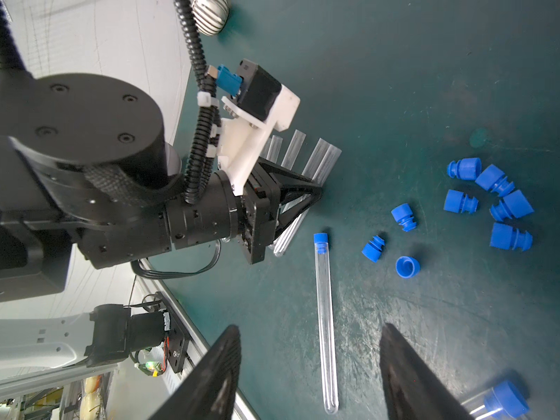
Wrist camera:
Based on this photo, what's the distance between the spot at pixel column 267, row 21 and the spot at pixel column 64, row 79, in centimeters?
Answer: Approximately 42.9 centimeters.
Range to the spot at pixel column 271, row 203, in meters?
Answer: I'd say 0.204 meters.
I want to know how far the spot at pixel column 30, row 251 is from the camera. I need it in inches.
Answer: Looks like 6.5 inches.
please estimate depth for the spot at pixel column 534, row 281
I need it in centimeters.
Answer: Maybe 13.9 centimeters.
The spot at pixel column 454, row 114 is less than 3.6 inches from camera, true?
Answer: No
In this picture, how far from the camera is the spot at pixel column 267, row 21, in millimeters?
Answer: 448 millimeters from the camera.
